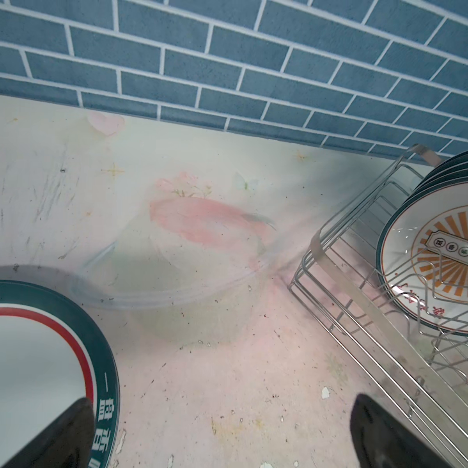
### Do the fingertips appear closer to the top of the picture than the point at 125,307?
No.

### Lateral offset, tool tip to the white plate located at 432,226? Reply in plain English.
The left-right offset of the white plate located at 432,226 with respect to the end effector is 24.6 centimeters right.

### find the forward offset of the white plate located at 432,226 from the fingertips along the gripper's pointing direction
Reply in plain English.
Ignoring sideways offset, the white plate located at 432,226 is ahead of the fingertips along the approach axis by 21.8 centimeters.

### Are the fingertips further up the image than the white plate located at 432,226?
No.

